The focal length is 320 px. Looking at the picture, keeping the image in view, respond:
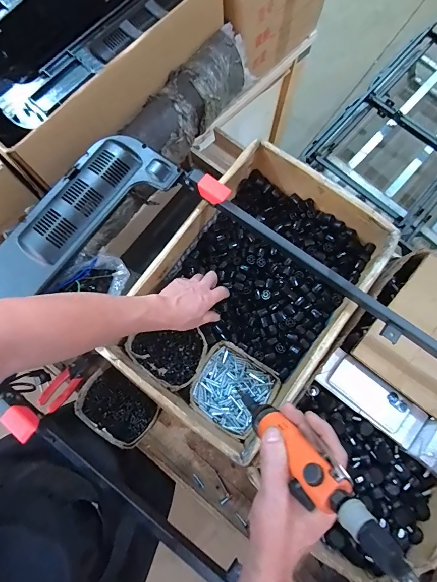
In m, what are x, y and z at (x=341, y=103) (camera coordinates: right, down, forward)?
(0.643, -0.975, 1.675)

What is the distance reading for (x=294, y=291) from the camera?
691 millimetres

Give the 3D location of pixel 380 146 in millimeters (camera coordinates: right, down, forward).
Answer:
(815, -727, 1619)

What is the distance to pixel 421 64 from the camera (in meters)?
1.645

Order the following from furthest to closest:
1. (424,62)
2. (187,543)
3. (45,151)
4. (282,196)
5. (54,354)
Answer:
1. (424,62)
2. (282,196)
3. (45,151)
4. (187,543)
5. (54,354)

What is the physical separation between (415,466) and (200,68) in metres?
0.921

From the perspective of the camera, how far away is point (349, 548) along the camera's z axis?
0.567m

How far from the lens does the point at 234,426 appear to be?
637mm

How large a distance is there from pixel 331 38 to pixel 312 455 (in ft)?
6.593

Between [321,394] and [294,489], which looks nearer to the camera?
[294,489]

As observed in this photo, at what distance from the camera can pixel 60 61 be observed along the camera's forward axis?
24.84 inches

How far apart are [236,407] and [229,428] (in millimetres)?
44

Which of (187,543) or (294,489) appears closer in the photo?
(294,489)

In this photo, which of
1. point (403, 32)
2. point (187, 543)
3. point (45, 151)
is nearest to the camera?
point (187, 543)

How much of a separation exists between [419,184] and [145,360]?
166.3 centimetres

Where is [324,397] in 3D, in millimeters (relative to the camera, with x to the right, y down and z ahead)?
(217, 217, 653)

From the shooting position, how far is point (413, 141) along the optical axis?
1634 mm

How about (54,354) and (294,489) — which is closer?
(294,489)

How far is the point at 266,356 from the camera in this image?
68.1cm

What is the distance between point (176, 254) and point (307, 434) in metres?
0.414

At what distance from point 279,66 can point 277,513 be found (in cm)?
107.2

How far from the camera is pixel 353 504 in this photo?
276 mm

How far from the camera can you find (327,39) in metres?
1.629
